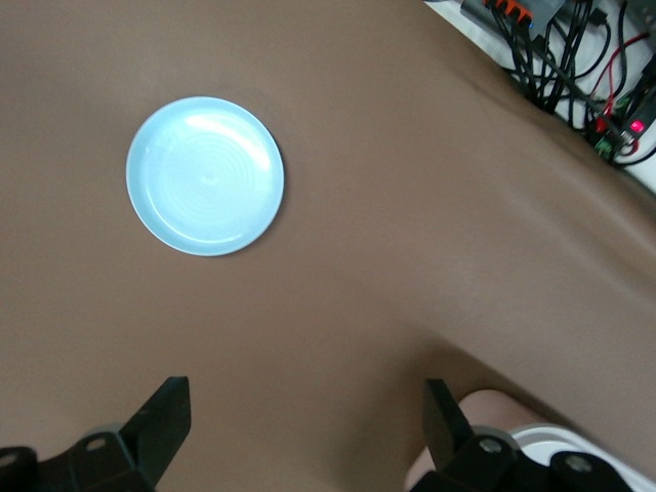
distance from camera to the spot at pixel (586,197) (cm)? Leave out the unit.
50.3
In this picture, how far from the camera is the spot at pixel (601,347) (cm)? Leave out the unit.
52.5
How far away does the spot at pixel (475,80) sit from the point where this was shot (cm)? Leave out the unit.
48.3
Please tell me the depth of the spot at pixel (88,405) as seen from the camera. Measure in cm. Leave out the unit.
51.5
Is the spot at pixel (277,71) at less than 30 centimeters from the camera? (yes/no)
No.
